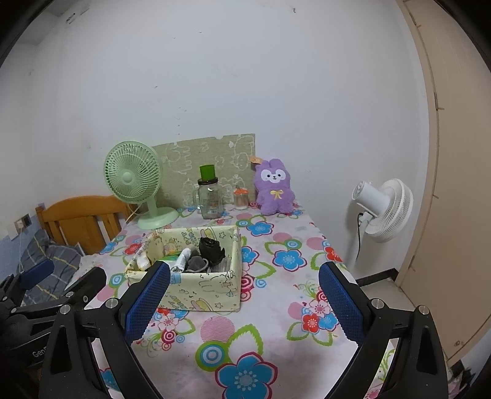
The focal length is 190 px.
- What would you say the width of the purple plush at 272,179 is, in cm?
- 12.0cm
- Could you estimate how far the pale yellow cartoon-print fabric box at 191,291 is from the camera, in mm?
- 277mm
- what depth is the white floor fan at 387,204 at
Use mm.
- 609mm
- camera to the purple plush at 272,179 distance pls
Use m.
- 0.666m
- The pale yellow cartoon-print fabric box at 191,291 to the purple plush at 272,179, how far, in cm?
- 49.3cm
